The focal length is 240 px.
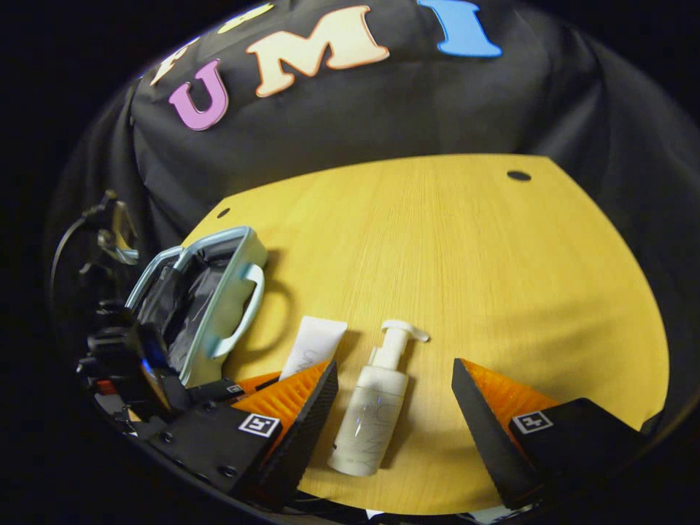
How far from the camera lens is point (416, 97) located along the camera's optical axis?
1.391 feet

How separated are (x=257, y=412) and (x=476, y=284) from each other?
25.6 cm

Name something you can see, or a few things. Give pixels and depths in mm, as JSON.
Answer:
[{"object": "pump bottle", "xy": [371, 407], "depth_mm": 158}]

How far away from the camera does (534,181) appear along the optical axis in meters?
0.341

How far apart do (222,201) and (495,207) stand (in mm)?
947

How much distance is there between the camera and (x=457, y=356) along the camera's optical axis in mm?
193

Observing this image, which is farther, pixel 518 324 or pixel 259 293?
pixel 259 293

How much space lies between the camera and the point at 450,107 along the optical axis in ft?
1.380

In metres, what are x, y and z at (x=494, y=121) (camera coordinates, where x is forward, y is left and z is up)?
(0.407, -0.341, 0.424)

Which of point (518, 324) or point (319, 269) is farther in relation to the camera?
point (319, 269)

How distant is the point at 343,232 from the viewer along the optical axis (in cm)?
39.0

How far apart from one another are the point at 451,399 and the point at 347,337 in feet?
0.445

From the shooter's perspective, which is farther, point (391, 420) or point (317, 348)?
point (317, 348)

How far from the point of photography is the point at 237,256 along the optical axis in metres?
0.313

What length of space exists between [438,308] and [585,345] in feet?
0.597

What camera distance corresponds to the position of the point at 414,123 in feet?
1.599

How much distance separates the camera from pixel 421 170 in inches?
18.91

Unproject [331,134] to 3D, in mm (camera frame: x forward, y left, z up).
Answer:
(563, 70, 404)
